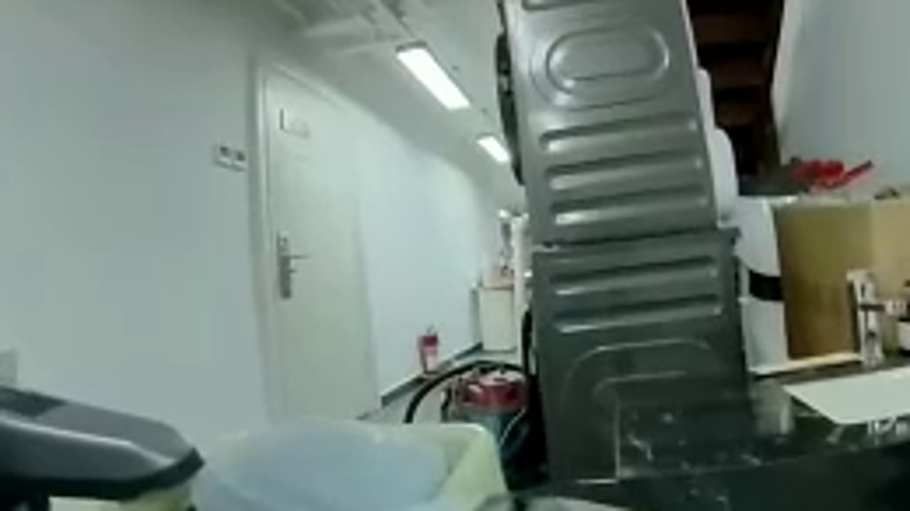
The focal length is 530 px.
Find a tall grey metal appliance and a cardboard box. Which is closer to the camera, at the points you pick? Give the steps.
Tall grey metal appliance: pixel (635, 306), depth ≈ 130.1 cm
Cardboard box: pixel (901, 236), depth ≈ 94.3 cm
Compare the depths: 94.3 < 130.1
Closer to the camera: cardboard box
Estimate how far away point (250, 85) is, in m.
2.56
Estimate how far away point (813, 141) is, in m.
2.34
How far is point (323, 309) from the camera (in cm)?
301.5
